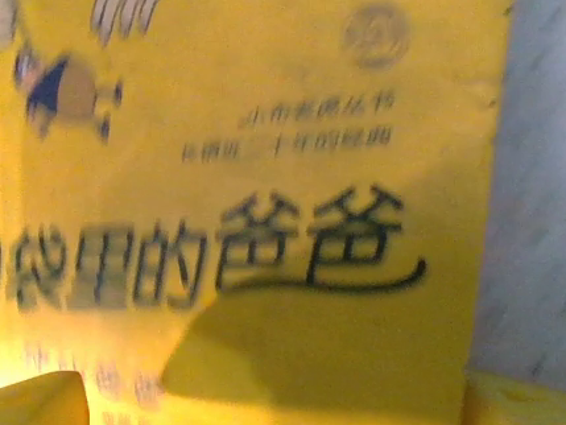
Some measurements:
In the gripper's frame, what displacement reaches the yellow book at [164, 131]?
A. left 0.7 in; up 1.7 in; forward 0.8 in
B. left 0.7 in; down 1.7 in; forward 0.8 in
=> A
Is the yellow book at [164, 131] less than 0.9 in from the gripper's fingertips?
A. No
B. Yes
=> A
